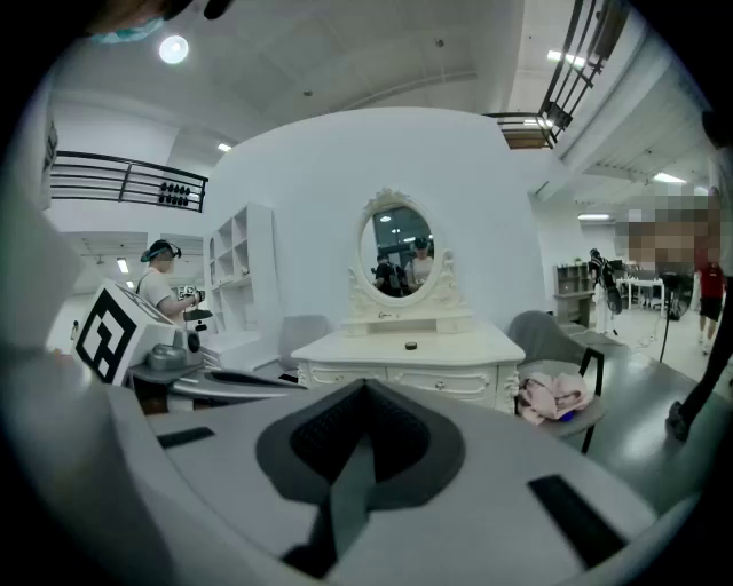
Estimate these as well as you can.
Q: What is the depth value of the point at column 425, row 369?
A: 0.554 m
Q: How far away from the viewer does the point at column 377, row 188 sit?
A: 1.022 m
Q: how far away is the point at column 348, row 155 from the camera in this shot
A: 1.079 m
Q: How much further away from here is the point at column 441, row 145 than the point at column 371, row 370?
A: 0.187 m
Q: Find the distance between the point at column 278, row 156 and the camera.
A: 1.366 m
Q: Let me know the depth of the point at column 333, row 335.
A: 1.053 m
